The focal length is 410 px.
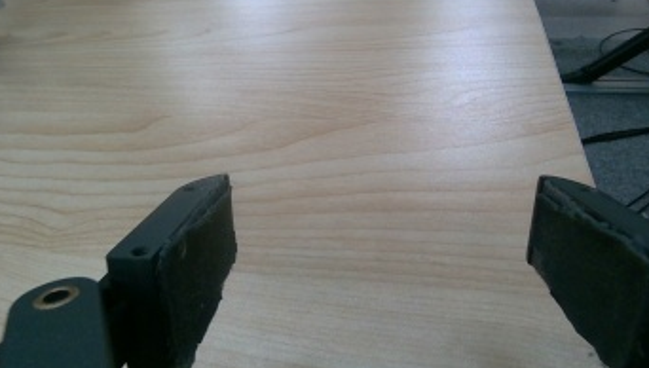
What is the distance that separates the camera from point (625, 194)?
90.7 centimetres

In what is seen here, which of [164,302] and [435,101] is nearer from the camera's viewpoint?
[164,302]

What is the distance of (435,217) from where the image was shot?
0.150 meters

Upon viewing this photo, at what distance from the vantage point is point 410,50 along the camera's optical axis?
234 mm

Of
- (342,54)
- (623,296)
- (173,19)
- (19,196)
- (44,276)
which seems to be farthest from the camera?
(173,19)

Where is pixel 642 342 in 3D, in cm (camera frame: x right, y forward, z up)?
(5.1, 6.3, -2.5)

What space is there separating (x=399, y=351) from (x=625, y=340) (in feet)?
0.211

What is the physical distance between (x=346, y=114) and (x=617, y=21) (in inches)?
66.94

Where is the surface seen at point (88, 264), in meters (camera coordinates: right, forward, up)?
(-0.087, 0.158, -0.030)

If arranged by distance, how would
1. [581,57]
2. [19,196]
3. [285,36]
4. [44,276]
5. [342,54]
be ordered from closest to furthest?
[44,276]
[19,196]
[342,54]
[285,36]
[581,57]

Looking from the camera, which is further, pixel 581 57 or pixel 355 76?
pixel 581 57

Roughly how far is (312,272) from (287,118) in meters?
0.089

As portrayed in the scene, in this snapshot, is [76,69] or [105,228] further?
[76,69]

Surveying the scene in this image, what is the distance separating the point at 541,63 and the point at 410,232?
13.2 centimetres

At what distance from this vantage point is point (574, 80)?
121.4 centimetres

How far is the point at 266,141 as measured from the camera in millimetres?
194

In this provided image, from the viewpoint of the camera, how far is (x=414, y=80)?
0.697ft

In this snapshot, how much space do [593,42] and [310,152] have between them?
156.2cm

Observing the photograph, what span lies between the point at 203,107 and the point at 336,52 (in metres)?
0.083

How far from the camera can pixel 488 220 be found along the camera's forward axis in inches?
5.71

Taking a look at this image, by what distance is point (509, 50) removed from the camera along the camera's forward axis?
0.220 m

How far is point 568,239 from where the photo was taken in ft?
0.260

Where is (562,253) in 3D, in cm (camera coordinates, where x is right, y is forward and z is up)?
(4.8, 8.1, -1.4)
